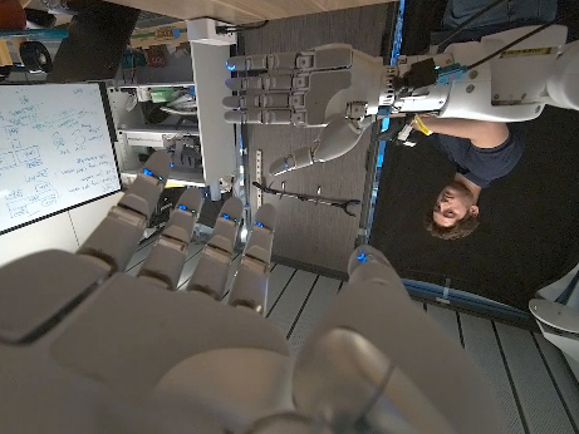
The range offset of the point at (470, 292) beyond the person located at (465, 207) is 0.59m.
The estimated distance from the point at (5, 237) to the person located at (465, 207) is 2.59m.
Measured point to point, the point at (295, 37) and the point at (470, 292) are 1.85m apart.
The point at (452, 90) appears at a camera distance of 0.33m.
